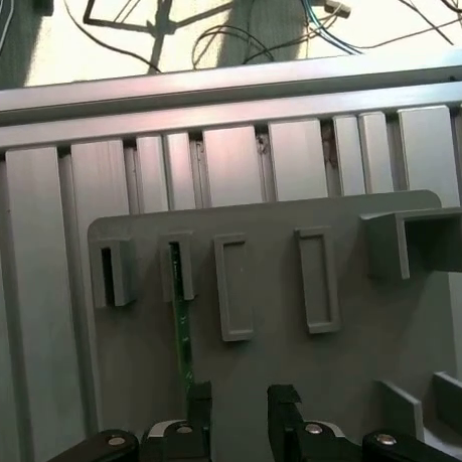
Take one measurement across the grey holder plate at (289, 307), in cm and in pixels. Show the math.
True span ≈ 20.5 cm
Edges: (99, 357), (451, 326)
Span in pixels = √((451 - 99)² + (357 - 326)²) = 353 px
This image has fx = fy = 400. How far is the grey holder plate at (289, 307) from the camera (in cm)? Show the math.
Depth = focal length · true span / span in pixels = 400 · 20.5 / 353 = 23.2 cm
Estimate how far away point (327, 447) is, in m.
0.099
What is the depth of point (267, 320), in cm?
22.9
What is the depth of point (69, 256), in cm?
23.8
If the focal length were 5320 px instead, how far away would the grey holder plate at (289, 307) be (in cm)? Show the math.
Depth = focal length · true span / span in pixels = 5320 · 20.5 / 353 = 309.0 cm
